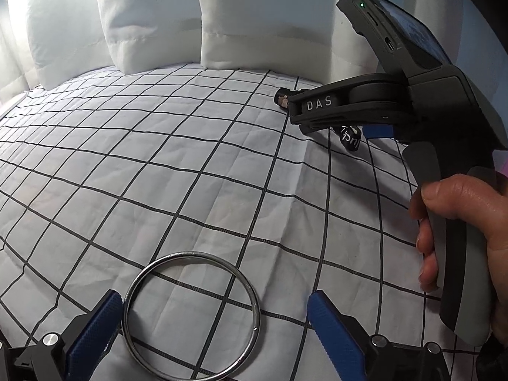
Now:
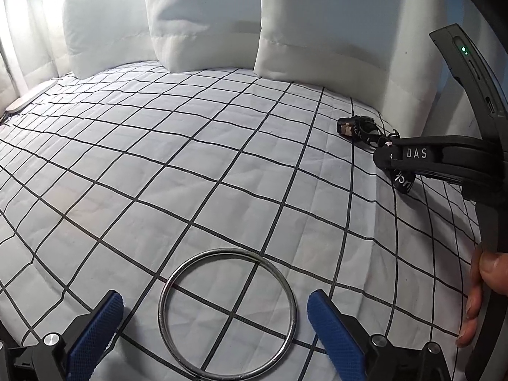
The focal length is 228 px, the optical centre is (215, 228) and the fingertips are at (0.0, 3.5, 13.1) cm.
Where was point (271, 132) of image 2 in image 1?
[203, 115]
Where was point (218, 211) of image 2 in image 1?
[142, 186]
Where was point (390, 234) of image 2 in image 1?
[320, 191]
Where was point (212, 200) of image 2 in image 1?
[139, 178]
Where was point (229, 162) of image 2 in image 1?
[158, 146]
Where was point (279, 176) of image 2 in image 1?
[201, 150]
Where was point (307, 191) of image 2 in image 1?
[227, 159]
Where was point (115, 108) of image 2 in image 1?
[73, 114]
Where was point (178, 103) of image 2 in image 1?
[126, 102]
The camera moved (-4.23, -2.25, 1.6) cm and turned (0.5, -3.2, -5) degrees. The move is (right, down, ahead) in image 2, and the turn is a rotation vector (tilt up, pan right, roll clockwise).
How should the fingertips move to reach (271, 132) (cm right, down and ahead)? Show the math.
Same point in image 1: (203, 115)
Lens distortion: too large to triangulate
Depth ≈ 19.3 cm
Right of the camera ≈ 5.2 cm
Down from the camera ≈ -8.9 cm
Offset = (right, down, depth) - fingertips = (5.2, -8.9, 19.3) - (0.0, 3.5, 13.1) = (5.2, -12.4, 6.2) cm
Between the fingers? no
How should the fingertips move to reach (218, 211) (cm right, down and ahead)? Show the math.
Same point in image 1: (142, 186)
Lens distortion: small
With the camera's turn undone = (142, 186) rotated by (-0.5, 3.2, 5) degrees = (160, 183)
Disparity in x = 160 - 218 = -58 px
Pixels from centre = 160 - 215 = -55 px
Depth = (focal length * move right - pixels from centre * move ahead) / disparity = (228 * (-4.23) - (-55) * 1.6) / (-58) = (-964.44 - (-88)) / (-58) = -876.44 / (-58) = 15.1 cm
Right of the camera = (x - centre x) * depth / focal length = (218 - 215) * 15.1 / 228 = 0.2 cm
Down from the camera = (y - centre y) * depth / focal length = (211 - 228) * 15.1 / 228 = -1.1 cm
Offset = (right, down, depth) - fingertips = (0.2, -1.1, 15.1) - (0.0, 3.5, 13.1) = (0.2, -4.6, 2.0) cm
Between the fingers? no
